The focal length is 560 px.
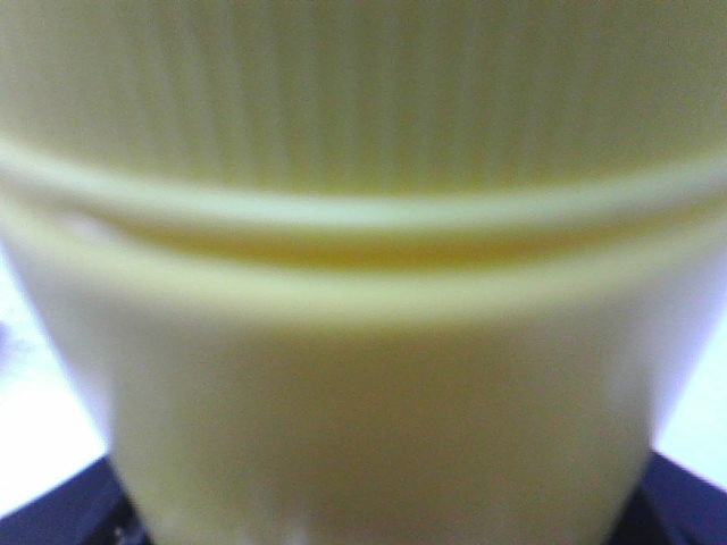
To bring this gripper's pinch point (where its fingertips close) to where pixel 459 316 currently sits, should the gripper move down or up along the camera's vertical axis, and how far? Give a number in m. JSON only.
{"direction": "up", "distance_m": 0.021}

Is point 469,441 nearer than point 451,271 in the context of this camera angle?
Yes

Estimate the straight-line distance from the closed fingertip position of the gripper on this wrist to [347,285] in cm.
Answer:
2.7

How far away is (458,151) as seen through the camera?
17.7 cm

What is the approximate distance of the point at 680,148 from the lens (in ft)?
0.510

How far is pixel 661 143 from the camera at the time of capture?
0.153m

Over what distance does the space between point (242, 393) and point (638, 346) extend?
0.337 feet

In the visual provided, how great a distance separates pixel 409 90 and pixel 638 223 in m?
0.071

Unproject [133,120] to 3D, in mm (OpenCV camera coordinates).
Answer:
(-55, -33, 136)

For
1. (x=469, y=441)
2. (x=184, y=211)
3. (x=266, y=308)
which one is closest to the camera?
(x=469, y=441)

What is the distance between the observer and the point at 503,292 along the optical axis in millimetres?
121

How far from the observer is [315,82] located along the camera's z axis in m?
0.131

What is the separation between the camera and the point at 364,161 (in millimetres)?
137

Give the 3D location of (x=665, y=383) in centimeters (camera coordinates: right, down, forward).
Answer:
(10.9, 4.4, 20.2)

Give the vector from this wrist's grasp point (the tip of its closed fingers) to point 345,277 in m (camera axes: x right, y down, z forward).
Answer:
(-0.006, -0.028, 0.005)

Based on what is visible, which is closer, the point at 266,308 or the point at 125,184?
the point at 266,308

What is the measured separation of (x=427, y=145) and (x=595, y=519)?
113 millimetres

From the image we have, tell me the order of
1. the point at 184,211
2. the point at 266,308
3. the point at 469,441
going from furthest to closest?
the point at 184,211
the point at 266,308
the point at 469,441

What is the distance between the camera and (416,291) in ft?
0.388

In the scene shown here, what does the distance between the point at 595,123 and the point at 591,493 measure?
105mm

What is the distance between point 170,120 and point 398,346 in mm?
79

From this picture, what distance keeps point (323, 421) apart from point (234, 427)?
0.069 ft

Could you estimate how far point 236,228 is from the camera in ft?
0.429

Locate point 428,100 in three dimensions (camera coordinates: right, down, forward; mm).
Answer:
(18, -42, 149)

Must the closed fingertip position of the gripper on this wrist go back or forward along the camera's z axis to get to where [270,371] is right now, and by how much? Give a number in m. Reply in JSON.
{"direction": "back", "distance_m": 0.017}

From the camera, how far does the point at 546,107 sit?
143mm

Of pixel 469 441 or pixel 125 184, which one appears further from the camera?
pixel 125 184
